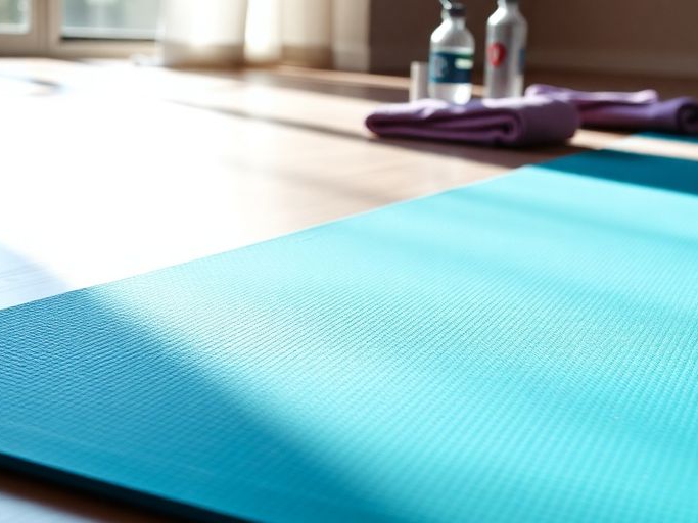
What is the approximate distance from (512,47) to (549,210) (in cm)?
116

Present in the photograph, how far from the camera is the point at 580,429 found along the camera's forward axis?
2.15 ft

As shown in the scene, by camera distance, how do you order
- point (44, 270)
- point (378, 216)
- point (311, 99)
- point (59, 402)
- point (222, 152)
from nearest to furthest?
1. point (59, 402)
2. point (44, 270)
3. point (378, 216)
4. point (222, 152)
5. point (311, 99)

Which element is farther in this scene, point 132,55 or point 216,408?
point 132,55

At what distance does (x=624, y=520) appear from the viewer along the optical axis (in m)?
0.54

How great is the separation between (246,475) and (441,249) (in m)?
0.60

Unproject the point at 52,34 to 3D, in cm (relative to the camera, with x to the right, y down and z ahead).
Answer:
(-119, -92, 432)

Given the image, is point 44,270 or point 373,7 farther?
point 373,7

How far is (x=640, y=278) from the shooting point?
3.50 ft

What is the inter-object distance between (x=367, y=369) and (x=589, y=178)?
3.52ft

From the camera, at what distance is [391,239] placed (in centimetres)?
119

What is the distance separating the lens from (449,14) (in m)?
2.33

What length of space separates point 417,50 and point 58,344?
14.9 feet

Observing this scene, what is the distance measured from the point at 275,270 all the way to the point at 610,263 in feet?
1.18

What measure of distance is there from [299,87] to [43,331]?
9.26 ft

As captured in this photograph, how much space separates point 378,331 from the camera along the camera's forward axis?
0.84m

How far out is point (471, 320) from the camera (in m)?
0.88

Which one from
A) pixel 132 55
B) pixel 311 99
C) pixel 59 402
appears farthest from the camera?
pixel 132 55

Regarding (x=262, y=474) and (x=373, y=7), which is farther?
(x=373, y=7)

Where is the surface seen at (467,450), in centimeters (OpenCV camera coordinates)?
(7, 11, 62)

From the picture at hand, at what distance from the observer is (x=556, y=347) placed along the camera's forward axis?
817mm

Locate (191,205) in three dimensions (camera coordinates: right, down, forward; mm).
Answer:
(-199, -70, 1356)

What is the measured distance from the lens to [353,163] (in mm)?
1810
